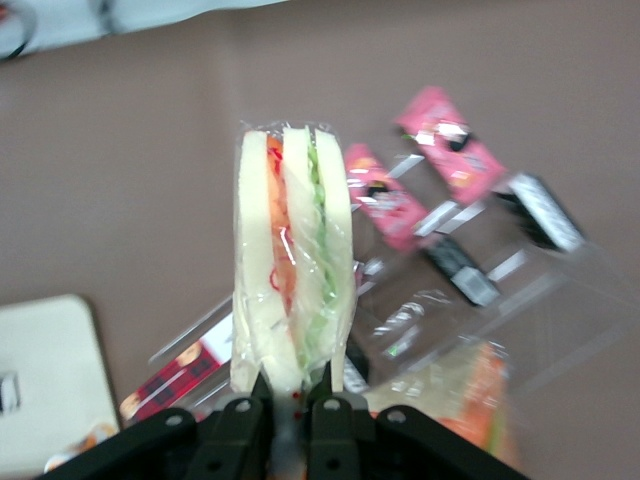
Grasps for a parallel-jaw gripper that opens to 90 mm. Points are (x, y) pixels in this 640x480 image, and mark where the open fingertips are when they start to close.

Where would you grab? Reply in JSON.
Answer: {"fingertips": [[434, 284], [476, 249]]}

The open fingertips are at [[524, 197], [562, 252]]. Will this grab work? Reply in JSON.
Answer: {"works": false, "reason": "finger_hits_object"}

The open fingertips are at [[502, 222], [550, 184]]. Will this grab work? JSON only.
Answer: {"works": true}

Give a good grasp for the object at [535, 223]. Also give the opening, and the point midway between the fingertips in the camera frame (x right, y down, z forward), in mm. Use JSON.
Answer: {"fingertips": [[512, 231], [558, 196]], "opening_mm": 53, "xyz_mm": [202, -25, 368]}

